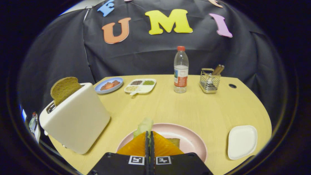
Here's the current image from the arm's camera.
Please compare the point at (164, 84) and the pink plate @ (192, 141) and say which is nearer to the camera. the pink plate @ (192, 141)
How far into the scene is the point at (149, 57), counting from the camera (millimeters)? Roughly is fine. roughly 712 millimetres
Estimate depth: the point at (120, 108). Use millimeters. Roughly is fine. roughly 339 millimetres
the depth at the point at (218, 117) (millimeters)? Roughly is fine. roughly 238 millimetres
